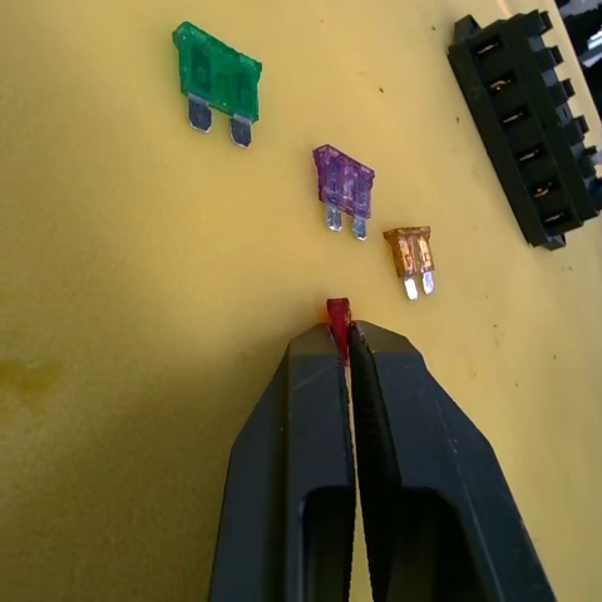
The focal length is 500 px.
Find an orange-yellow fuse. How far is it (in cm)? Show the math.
Location: (413, 260)
Edges: (406, 229), (414, 298)
Apparent size = sqrt((414 - 406)**2 + (298 - 229)**2) = 69 px
Physical size ~ 1.9 cm
Distance from the camera = focal length * physical size / apparent size = 500 * 1.9 / 69 = 13.8 cm
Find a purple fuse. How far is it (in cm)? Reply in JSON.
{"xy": [344, 178], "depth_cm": 12.2}
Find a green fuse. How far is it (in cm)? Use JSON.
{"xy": [218, 75], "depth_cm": 9.9}
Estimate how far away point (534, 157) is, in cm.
21.3
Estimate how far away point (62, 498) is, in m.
0.063
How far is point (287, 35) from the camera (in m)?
0.126
